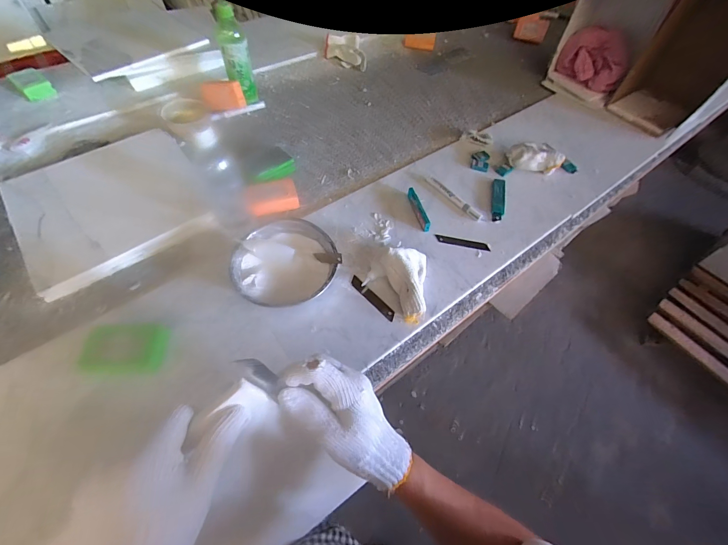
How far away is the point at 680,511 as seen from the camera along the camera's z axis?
1.173 meters

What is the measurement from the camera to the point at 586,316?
1.493 m

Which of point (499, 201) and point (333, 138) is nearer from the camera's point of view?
point (499, 201)

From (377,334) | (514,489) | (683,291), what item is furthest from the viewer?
(683,291)

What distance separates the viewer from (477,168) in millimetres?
720

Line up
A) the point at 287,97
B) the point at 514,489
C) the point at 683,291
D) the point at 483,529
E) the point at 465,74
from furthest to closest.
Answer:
the point at 683,291 → the point at 514,489 → the point at 465,74 → the point at 287,97 → the point at 483,529

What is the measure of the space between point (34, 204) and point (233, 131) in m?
0.386

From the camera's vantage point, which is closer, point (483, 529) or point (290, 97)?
point (483, 529)

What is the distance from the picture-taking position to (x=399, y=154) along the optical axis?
757 millimetres

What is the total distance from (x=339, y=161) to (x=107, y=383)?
0.573 meters

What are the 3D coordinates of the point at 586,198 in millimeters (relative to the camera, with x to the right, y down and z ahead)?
(465, -154, 690)

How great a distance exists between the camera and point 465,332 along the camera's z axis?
1344mm

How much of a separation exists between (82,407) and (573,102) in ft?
4.063

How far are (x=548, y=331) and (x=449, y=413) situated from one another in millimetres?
569

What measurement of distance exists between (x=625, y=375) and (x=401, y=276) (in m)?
1.319

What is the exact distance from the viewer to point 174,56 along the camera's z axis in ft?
2.747

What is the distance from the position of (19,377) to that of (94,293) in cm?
14.2

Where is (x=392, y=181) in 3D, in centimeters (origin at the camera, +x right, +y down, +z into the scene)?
(6.0, -19.3, 69.7)

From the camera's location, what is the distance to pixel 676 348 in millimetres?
1347

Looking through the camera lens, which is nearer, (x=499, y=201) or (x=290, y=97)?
(x=499, y=201)

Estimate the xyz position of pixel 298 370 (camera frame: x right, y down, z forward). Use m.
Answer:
(-0.058, 0.087, 0.291)

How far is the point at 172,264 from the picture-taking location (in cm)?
57.5

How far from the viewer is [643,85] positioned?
95.3 centimetres
